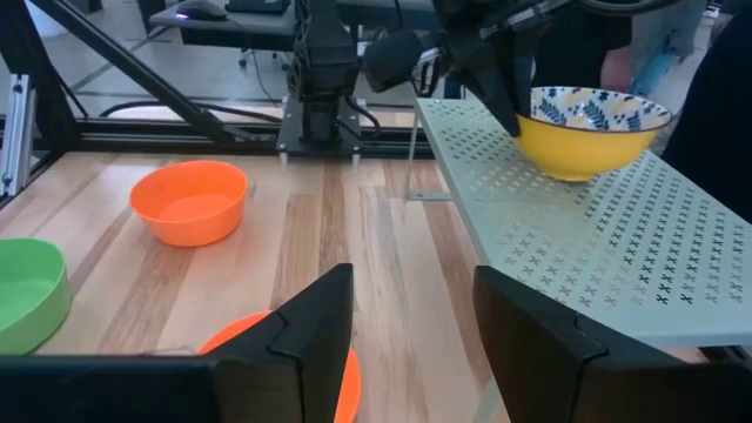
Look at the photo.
**Question:** For my lab report, what is the width of the top orange bowl at x=189, y=195? (in m)
**Answer:** 0.113 metres.

**Question:** Which is more close to camera, the green bowl at x=35, y=256 or the top orange bowl at x=189, y=195?
**Answer:** The green bowl.

